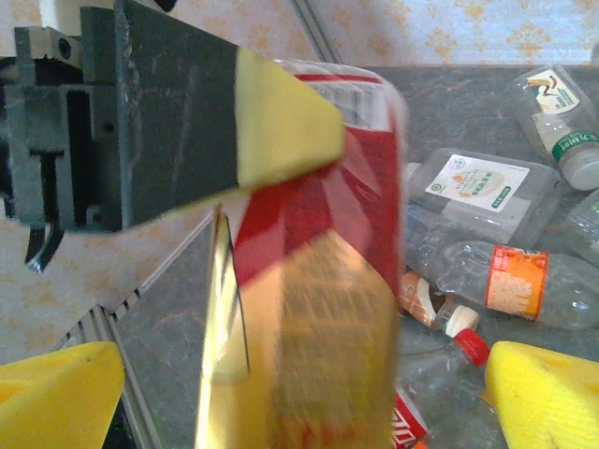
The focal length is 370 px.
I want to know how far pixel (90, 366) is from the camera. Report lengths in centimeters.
8.1

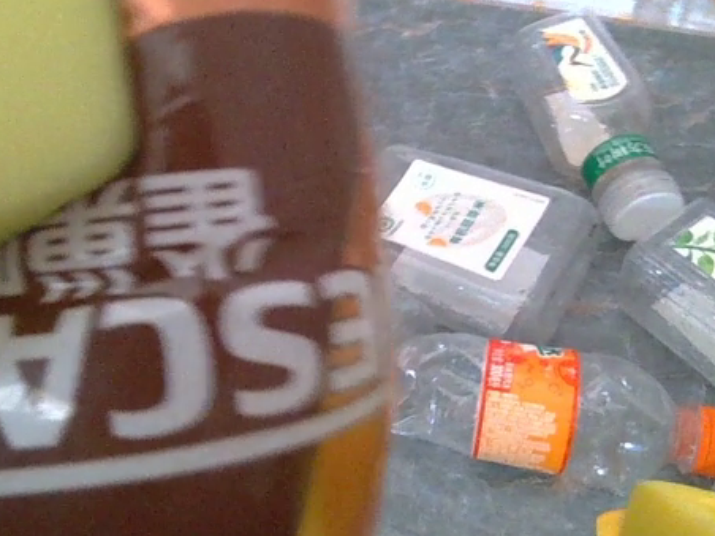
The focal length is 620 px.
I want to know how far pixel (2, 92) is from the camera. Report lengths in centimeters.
3.7

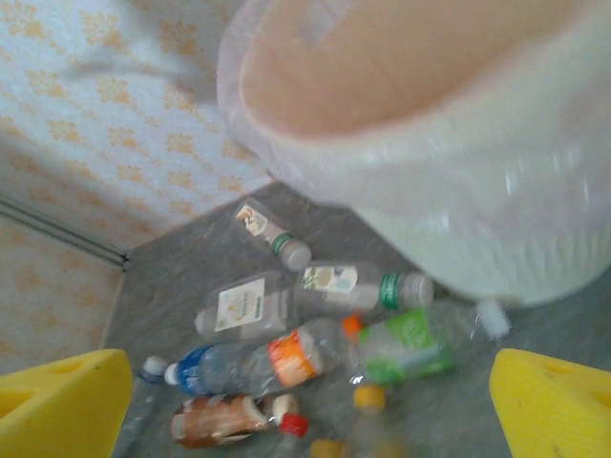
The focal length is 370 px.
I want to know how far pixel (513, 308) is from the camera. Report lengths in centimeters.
36.8

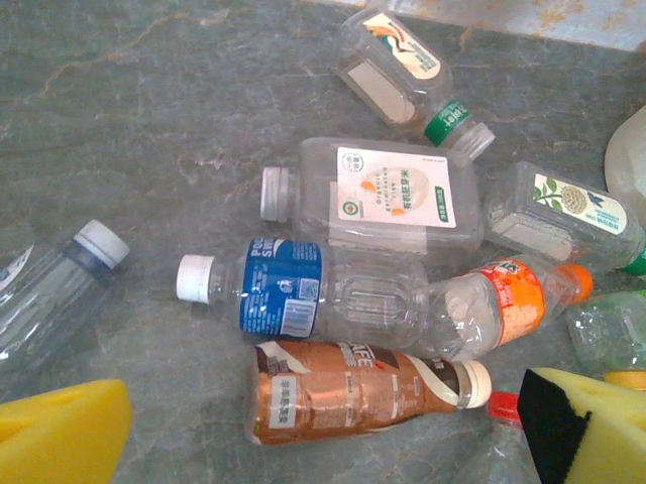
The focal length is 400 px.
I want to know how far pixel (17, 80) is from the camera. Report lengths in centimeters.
33.5

